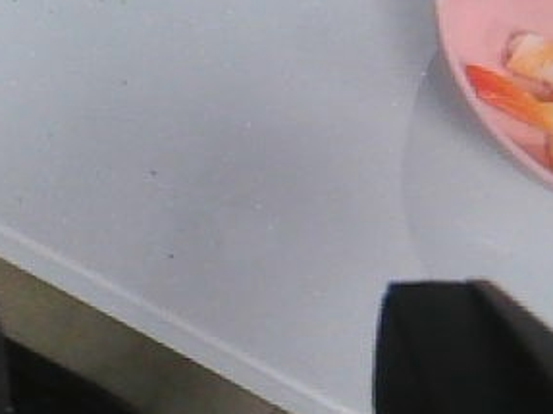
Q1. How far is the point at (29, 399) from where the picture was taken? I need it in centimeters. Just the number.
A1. 98.8

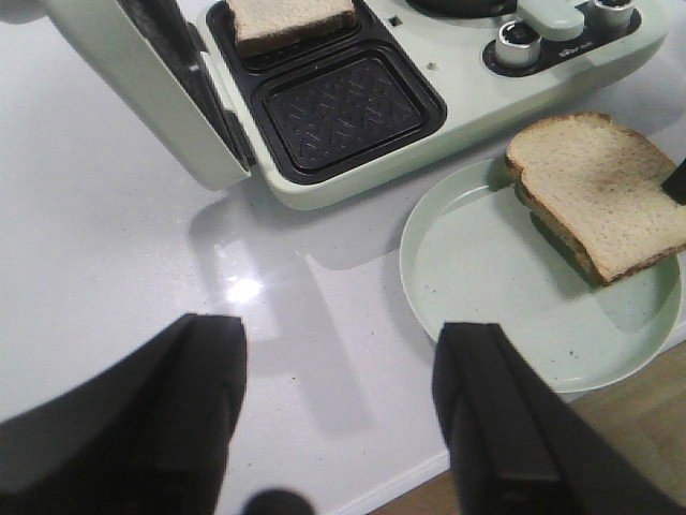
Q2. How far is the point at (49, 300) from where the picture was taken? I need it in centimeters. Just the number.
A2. 42.0

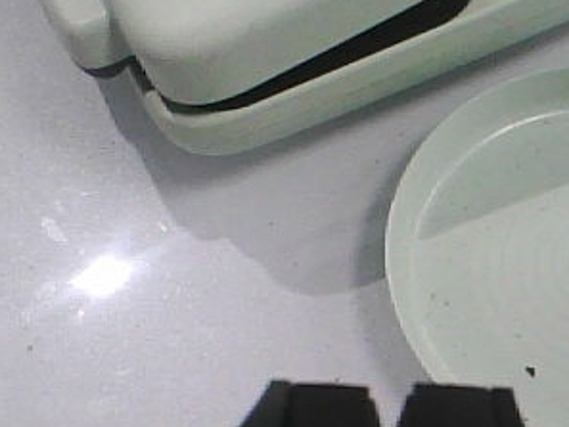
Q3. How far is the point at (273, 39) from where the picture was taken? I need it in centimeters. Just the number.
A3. 34.8

